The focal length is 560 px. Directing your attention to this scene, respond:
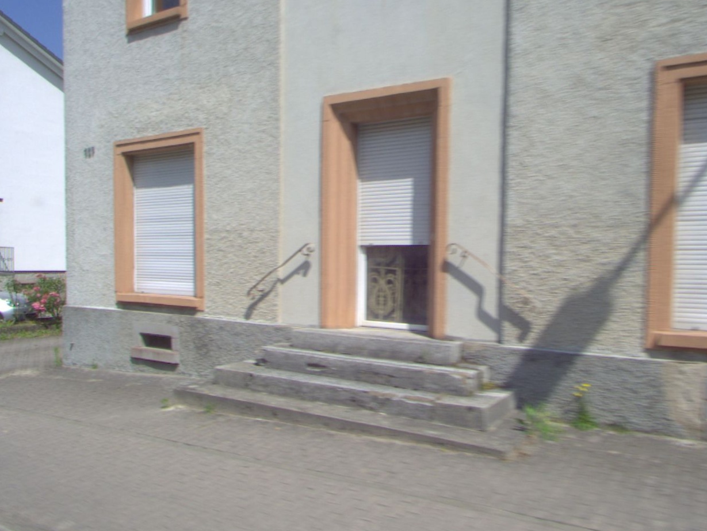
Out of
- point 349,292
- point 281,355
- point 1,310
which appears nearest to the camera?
point 281,355

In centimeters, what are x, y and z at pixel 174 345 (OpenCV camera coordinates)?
(-236, 102, 761)

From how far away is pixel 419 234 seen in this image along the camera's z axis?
6.05 meters

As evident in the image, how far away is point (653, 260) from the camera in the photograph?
4.46m

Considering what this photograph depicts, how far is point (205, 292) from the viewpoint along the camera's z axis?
739 cm

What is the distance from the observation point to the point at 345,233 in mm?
6356

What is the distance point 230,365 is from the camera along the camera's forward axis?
6.25 meters

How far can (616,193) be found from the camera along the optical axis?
4.65 meters

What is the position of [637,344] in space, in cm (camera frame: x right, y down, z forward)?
(236, 62, 453)

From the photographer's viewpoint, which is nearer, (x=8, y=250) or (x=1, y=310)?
(x=1, y=310)

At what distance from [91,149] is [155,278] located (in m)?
2.19

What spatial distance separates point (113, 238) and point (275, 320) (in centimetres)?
327

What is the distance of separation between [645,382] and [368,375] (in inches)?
95.0

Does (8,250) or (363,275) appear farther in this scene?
(8,250)

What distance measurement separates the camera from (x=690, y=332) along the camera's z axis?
14.6 ft

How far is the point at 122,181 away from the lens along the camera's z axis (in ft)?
27.4

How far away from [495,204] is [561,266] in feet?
2.82

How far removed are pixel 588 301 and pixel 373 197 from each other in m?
2.64

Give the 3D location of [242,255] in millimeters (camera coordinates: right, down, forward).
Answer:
(-1357, -107, 7068)

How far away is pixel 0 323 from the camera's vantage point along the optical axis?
1320 centimetres

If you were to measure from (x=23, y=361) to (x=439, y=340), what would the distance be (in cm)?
770

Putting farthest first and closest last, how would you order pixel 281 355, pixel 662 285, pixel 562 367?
pixel 281 355, pixel 562 367, pixel 662 285

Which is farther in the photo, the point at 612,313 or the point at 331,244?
the point at 331,244
